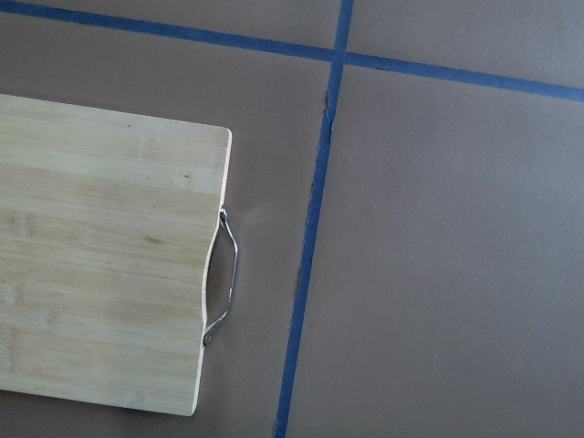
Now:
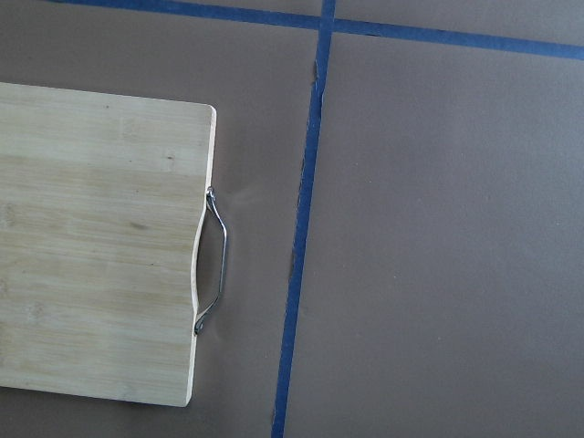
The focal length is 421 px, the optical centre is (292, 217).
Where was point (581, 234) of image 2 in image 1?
[570, 262]
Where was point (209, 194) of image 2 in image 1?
[222, 212]
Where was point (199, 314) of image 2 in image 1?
[208, 326]
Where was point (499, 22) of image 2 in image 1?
[499, 62]
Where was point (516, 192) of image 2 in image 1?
[510, 221]
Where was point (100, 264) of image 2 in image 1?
[115, 275]
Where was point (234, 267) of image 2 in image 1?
[243, 282]
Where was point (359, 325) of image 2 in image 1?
[360, 341]
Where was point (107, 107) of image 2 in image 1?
[128, 126]
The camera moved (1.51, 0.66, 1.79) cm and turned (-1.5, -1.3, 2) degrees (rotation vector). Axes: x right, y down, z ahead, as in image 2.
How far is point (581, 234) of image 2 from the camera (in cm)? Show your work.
Match in image 1: (570, 262)
Lens distortion: small
Corrected for the turn = (570, 262) rotated by (1.5, 1.3, -2) degrees = (585, 241)
Disparity in y = 241 - 234 = 7 px, too small to triangulate
Estimated depth ≈ 33.9 cm
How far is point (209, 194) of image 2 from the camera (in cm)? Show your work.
Match in image 1: (222, 212)
Lens distortion: small
Corrected for the turn = (222, 212) rotated by (1.5, 1.3, -2) degrees = (231, 203)
Disparity in x = 231 - 209 = 22 px
Pixels from centre = 231 - 292 = -61 px
Depth = (focal length × move right - pixels from centre × move ahead) / disparity = (421 × 1.51 - (-61) × 1.79) / 22 = (635.71 - (-109.19)) / 22 = 744.9 / 22 = 33.9 cm
